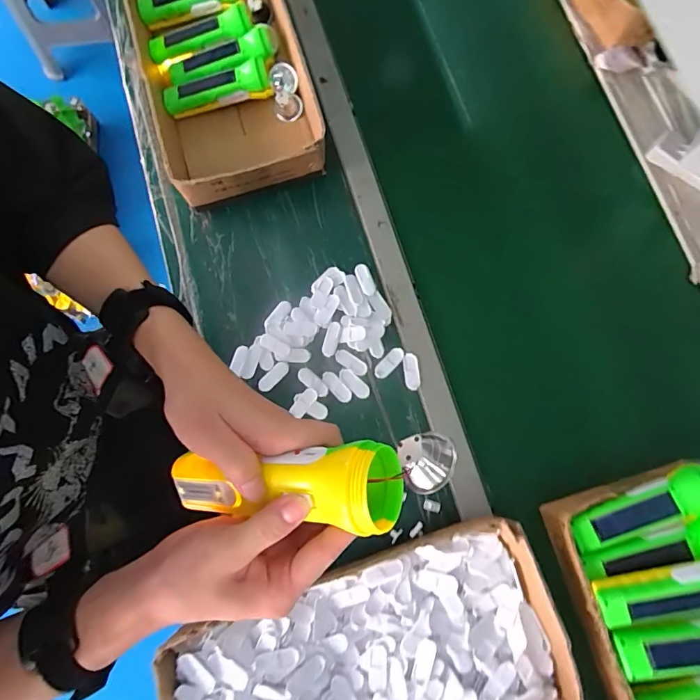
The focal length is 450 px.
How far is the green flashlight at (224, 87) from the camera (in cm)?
69.3
